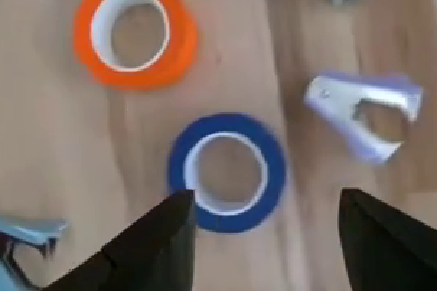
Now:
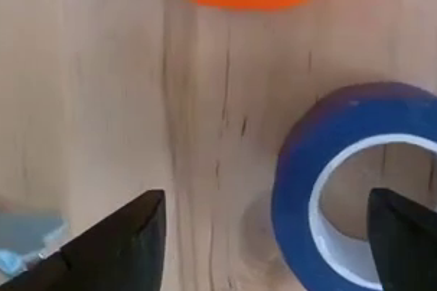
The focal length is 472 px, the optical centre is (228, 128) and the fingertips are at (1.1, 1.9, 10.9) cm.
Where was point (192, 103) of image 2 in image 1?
[128, 143]
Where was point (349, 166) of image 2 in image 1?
[202, 153]
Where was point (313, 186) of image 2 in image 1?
[184, 166]
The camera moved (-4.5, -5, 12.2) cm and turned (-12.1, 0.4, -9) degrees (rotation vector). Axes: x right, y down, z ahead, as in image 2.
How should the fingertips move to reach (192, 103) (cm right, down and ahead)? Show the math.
Same point in image 1: (128, 143)
Lens distortion: small
With the camera's turn undone = (128, 143) rotated by (12.1, -0.4, 9) degrees = (129, 26)
Shift in y = 26 - 103 = -77 px
Pixels from centre = 26 - 128 = -102 px
Depth = (focal length * move down - pixels from centre * move ahead) / shift = (472 * (-5) - (-102) * 12.2) / (-77) = (-2360 - (-1244.4)) / (-77) = -1115.6 / (-77) = 14.5 cm
Right of the camera = (x - centre x) * depth / focal length = (192 - 228) * 14.5 / 472 = -1.1 cm
Down from the camera = (y - centre y) * depth / focal length = (103 - 128) * 14.5 / 472 = -0.8 cm
Offset = (right, down, depth) - fingertips = (-1.1, -0.8, 14.5) - (1.1, 1.9, 10.9) = (-2.2, -2.7, 3.6) cm
Between the fingers? no
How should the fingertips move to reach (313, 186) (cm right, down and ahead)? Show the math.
Same point in image 1: (184, 166)
Lens distortion: small
With the camera's turn undone = (184, 166) rotated by (12.1, -0.4, 9) degrees = (183, 59)
Shift in x = 183 - 313 = -130 px
Pixels from centre = 183 - 228 = -45 px
Depth = (focal length * move right - pixels from centre * move ahead) / shift = (472 * (-4.5) - (-45) * 12.2) / (-130) = (-2124 - (-549)) / (-130) = -1575 / (-130) = 12.1 cm
Right of the camera = (x - centre x) * depth / focal length = (313 - 228) * 12.1 / 472 = 2.2 cm
Down from the camera = (y - centre y) * depth / focal length = (186 - 128) * 12.1 / 472 = 1.5 cm
Offset = (right, down, depth) - fingertips = (2.2, 1.5, 12.1) - (1.1, 1.9, 10.9) = (1.1, -0.4, 1.2) cm
Between the fingers? maybe
